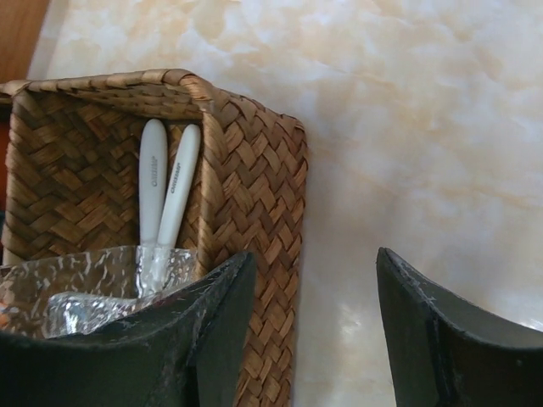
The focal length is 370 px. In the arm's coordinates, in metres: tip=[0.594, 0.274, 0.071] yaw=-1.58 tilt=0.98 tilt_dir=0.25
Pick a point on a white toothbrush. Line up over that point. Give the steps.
White toothbrush: pixel (187, 150)
Where the gripper would land: (345, 251)
Error right in the image ≈ -0.086 m
Error up in the image ≈ 0.054 m
Image right, in the arm's axes = (cos(yaw), sin(yaw)) = (cos(-1.58), sin(-1.58)) = (-0.009, -1.000)
Image up, in the arm's axes = (-sin(yaw), cos(yaw)) = (1.000, -0.009)
Move = error right × image right + error up × image up = -0.086 × (-0.009, -1.000) + 0.054 × (1.000, -0.009) = (0.055, 0.086) m
Goal = tip + move = (0.594, 0.274) + (0.055, 0.086) = (0.649, 0.360) m
Length of the move = √(0.055² + 0.086²) = 0.102 m
Already lined up (within 0.02 m)? 0.102 ≥ 0.02, so no
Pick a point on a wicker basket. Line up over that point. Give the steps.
Wicker basket: pixel (80, 116)
Where the gripper would land: (345, 251)
Error right in the image ≈ -0.129 m
Error up in the image ≈ 0.068 m
Image right, in the arm's axes = (cos(yaw), sin(yaw)) = (cos(-1.58), sin(-1.58)) = (-0.009, -1.000)
Image up, in the arm's axes = (-sin(yaw), cos(yaw)) = (1.000, -0.009)
Move = error right × image right + error up × image up = -0.129 × (-0.009, -1.000) + 0.068 × (1.000, -0.009) = (0.069, 0.128) m
Goal = tip + move = (0.594, 0.274) + (0.069, 0.128) = (0.663, 0.402) m
Length of the move = √(0.069² + 0.128²) = 0.145 m
Already lined up (within 0.02 m)? 0.145 ≥ 0.02, so no
